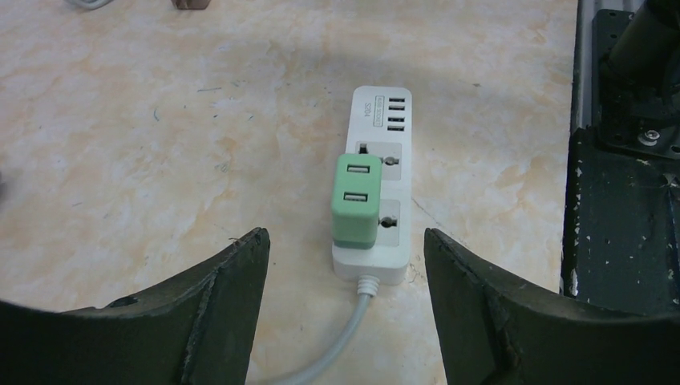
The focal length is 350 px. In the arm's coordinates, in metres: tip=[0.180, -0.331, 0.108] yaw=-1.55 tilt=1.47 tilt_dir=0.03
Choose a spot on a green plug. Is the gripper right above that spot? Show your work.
Green plug: pixel (355, 200)
Going straight down, the gripper lands at: (356, 298)
Gap right in the picture: about 0.004 m
Gap up in the picture: about 0.032 m
Picture right, in the arm's axes = (cos(yaw), sin(yaw)) = (cos(-1.55), sin(-1.55)) = (0.021, -1.000)
Picture up, in the arm's axes = (-sin(yaw), cos(yaw)) = (1.000, 0.021)
Move = gap right * picture right + gap up * picture up = 0.004 * (0.021, -1.000) + 0.032 * (1.000, 0.021) = (0.032, -0.003) m
Target = tip + move = (0.180, -0.331) + (0.032, -0.003) = (0.212, -0.334) m
Length of the move = sqrt(0.032^2 + (-0.003)^2) = 0.032 m
Lined up (within 0.02 m)? 0.032 >= 0.02, so no
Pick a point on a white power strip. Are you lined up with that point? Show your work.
White power strip: pixel (378, 134)
Going straight down, the gripper lands at: (356, 298)
Gap right in the picture: about 0.020 m
Gap up in the picture: about 0.118 m
Picture right, in the arm's axes = (cos(yaw), sin(yaw)) = (cos(-1.55), sin(-1.55)) = (0.021, -1.000)
Picture up, in the arm's axes = (-sin(yaw), cos(yaw)) = (1.000, 0.021)
Move = gap right * picture right + gap up * picture up = 0.020 * (0.021, -1.000) + 0.118 * (1.000, 0.021) = (0.118, -0.018) m
Target = tip + move = (0.180, -0.331) + (0.118, -0.018) = (0.298, -0.349) m
Length of the move = sqrt(0.118^2 + (-0.018)^2) = 0.119 m
Lined up (within 0.02 m)? 0.119 >= 0.02, so no
